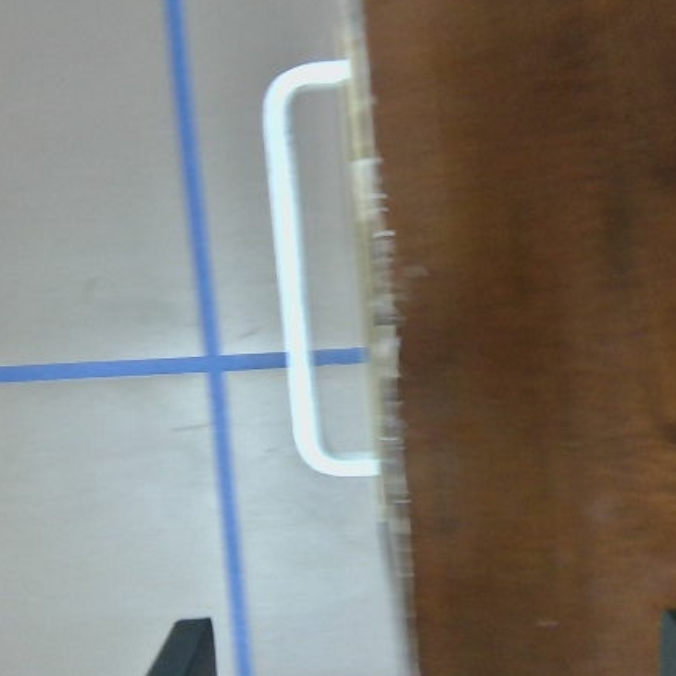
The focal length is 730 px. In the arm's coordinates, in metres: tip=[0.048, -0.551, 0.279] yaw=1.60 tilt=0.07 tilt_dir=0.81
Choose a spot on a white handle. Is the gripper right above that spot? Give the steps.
White handle: pixel (327, 74)
Where the gripper would land: (375, 387)
Gap right in the image ≈ -0.024 m
Gap up in the image ≈ 0.180 m
Image right, in the arm's axes = (cos(yaw), sin(yaw)) = (cos(1.60), sin(1.60)) = (-0.029, 1.000)
Image up, in the arm's axes = (-sin(yaw), cos(yaw)) = (-1.000, -0.029)
Move = gap right × image right + gap up × image up = -0.024 × (-0.029, 1.000) + 0.180 × (-1.000, -0.029) = (-0.179, -0.029) m
Target = tip + move = (0.048, -0.551) + (-0.179, -0.029) = (-0.131, -0.580) m
Length of the move = √((-0.179)² + (-0.029)²) = 0.181 m
Lined up (within 0.02 m)? 0.181 ≥ 0.02, so no
